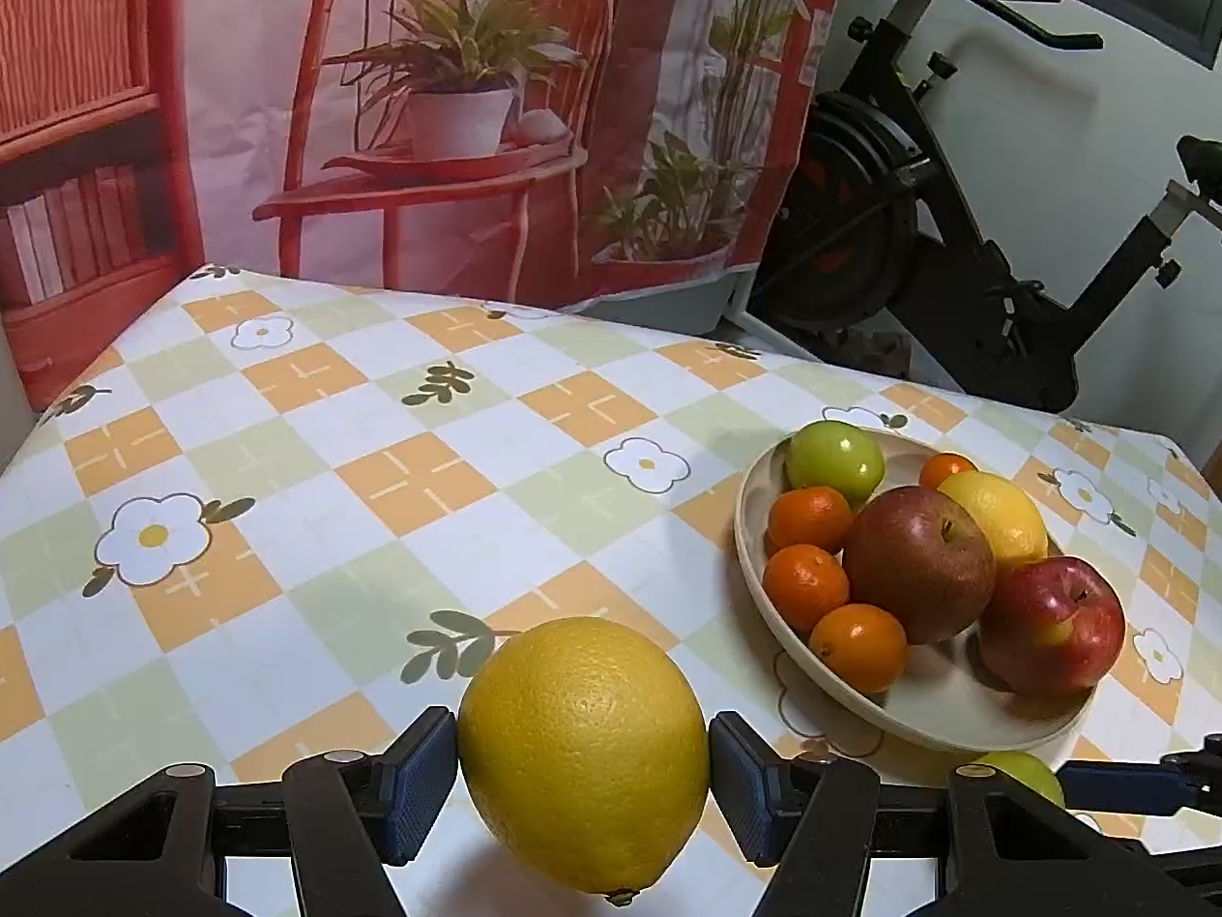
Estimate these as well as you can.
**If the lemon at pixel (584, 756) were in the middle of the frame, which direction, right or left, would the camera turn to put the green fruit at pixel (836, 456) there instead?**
right

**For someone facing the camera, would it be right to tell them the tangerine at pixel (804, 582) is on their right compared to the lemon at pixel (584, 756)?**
no

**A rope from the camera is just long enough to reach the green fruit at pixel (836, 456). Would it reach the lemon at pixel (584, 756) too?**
yes

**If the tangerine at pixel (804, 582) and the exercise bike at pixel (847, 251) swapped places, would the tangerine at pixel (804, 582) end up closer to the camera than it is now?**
no

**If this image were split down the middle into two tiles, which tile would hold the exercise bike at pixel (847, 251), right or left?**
right

